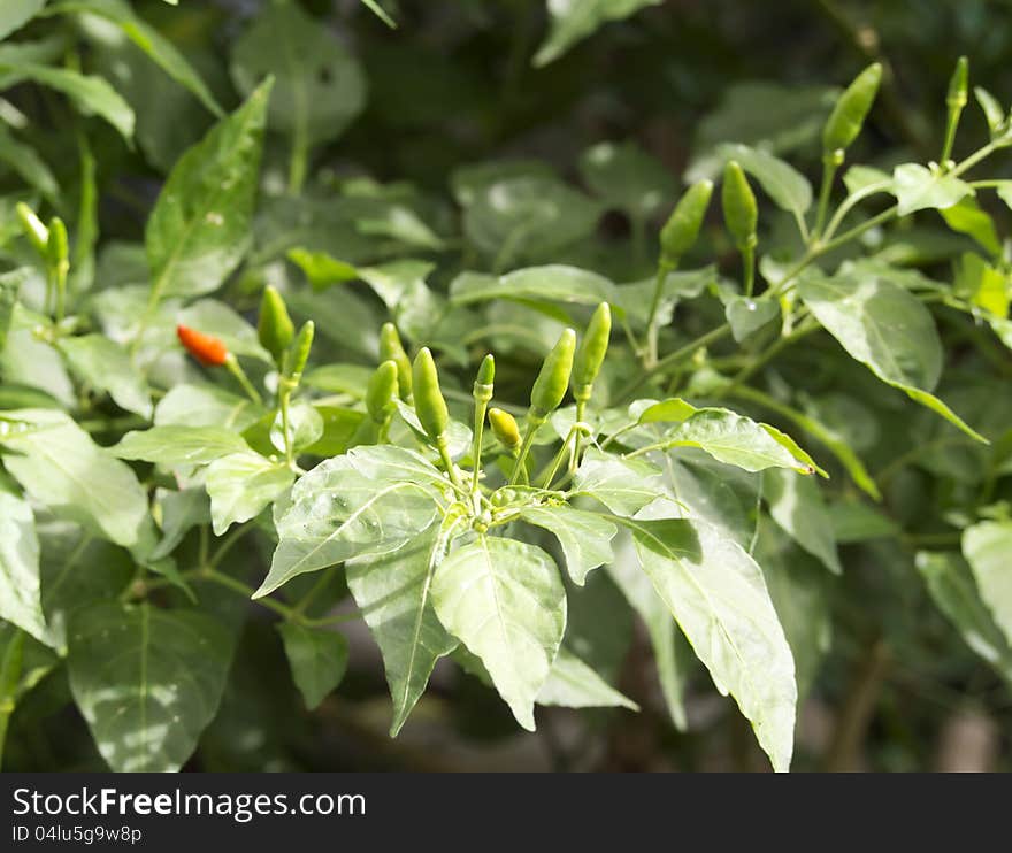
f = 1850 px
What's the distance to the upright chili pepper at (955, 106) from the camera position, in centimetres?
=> 47.2 cm.
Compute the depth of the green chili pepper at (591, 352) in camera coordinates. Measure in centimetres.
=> 41.2 cm.
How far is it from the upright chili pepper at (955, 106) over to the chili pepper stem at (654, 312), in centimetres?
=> 9.3 cm.
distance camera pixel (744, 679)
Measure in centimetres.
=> 39.8 cm.
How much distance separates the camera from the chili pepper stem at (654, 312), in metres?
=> 0.482 m.
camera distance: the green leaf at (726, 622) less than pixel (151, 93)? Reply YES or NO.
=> YES.
